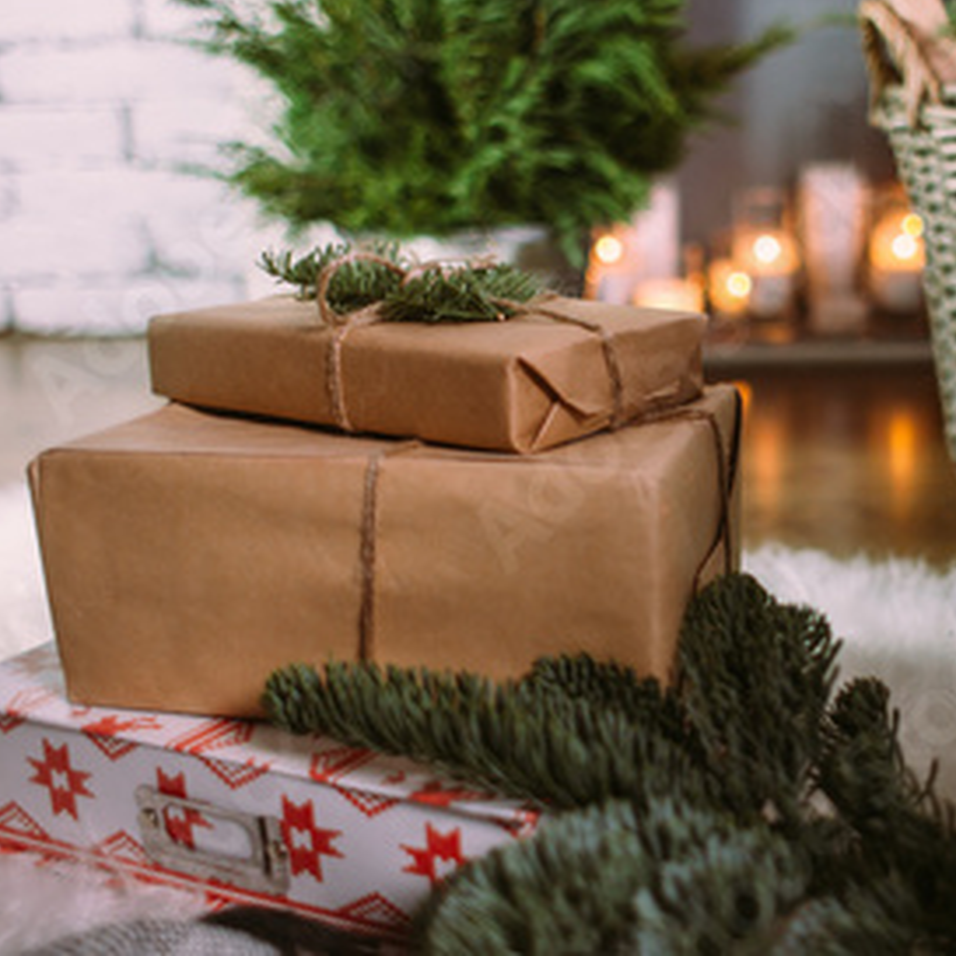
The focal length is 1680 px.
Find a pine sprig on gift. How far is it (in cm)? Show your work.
Location: (404, 292)
Edges: (260, 267), (537, 295)
Apparent span = √((537 - 260)² + (295 - 267)²) = 278 px
Physical span ≈ 15.0 cm
Distance = focal length × physical span / apparent span = 1680 × 15.0 / 278 = 90.6 cm
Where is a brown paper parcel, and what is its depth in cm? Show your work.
Location: (309, 569)
Edges: (43, 569), (730, 527)
Apparent span = √((730 - 43)² + (569 - 527)²) = 688 px
Physical span ≈ 34.6 cm
Distance = focal length × physical span / apparent span = 1680 × 34.6 / 688 = 84.5 cm
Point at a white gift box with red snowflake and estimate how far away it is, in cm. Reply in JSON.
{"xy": [211, 800], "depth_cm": 82.3}
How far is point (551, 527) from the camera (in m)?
0.819
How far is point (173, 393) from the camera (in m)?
0.953
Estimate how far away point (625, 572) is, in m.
0.818
